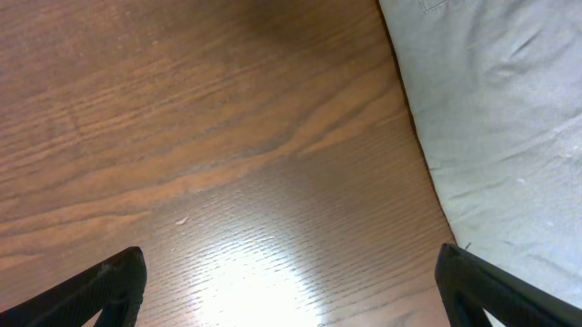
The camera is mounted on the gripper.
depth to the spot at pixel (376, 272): 28 cm
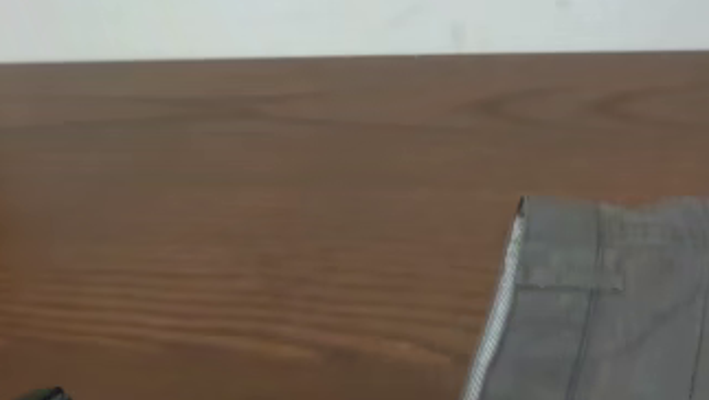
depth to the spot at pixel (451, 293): 36 cm
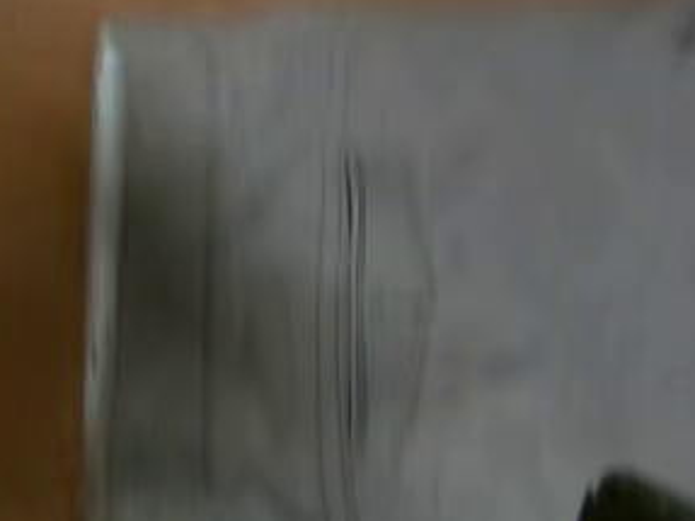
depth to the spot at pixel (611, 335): 36 cm
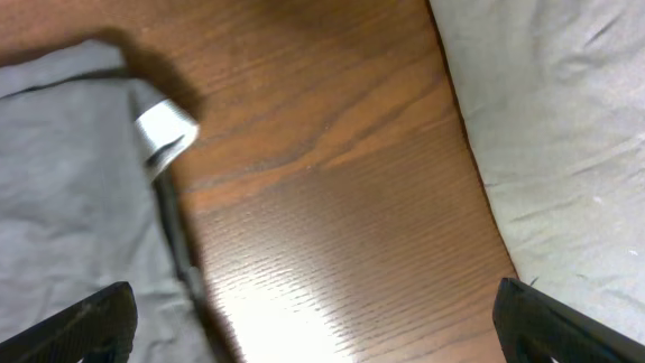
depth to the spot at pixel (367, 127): 26 cm
